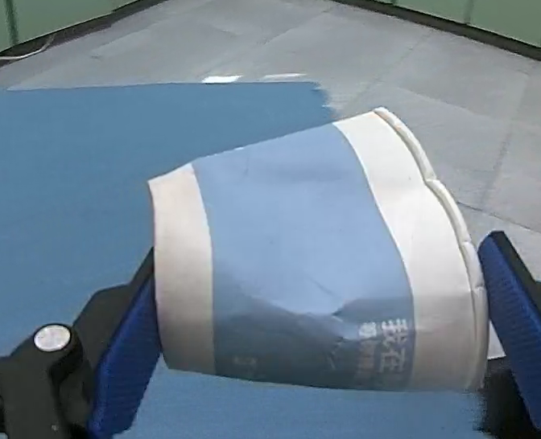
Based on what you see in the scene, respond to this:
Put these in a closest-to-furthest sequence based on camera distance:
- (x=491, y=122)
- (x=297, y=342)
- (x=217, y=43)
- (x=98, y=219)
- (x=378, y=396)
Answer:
(x=297, y=342) < (x=378, y=396) < (x=98, y=219) < (x=491, y=122) < (x=217, y=43)

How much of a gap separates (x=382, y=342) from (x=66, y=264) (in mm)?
255

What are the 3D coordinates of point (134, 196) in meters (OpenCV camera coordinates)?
(-0.100, -0.014, 0.353)

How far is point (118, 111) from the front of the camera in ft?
1.438

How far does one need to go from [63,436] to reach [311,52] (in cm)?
178.8

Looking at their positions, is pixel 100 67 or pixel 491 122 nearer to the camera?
pixel 491 122

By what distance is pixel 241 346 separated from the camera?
103 mm

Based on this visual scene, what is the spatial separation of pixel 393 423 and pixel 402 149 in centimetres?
16.6

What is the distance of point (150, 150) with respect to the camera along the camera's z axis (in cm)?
39.5

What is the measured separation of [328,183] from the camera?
11.5cm

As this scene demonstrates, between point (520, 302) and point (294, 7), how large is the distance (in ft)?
7.399

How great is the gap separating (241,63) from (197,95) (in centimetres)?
125.7

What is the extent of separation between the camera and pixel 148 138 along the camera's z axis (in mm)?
408

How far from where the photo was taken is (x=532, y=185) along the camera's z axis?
1.176 m

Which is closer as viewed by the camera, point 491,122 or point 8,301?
point 8,301

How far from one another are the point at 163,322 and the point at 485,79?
1.807 metres

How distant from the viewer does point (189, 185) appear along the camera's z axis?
116 mm

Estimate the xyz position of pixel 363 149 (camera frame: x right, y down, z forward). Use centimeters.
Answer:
(2.3, -1.7, 12.0)

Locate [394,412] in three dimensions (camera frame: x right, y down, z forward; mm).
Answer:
(59, 100, 233)

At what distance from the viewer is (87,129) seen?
1.366 ft

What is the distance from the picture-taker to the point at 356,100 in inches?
58.28

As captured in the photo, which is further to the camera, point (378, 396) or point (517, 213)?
point (517, 213)

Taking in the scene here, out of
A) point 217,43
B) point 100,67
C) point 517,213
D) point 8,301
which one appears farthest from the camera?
point 217,43
